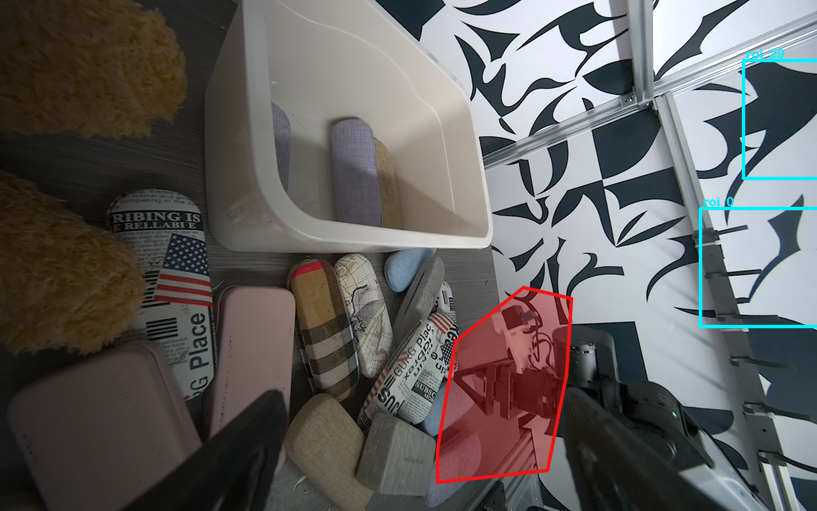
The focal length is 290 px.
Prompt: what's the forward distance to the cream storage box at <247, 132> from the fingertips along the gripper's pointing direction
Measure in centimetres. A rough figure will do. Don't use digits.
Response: twelve centimetres

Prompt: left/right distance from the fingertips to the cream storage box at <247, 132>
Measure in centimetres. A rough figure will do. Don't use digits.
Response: left ten centimetres

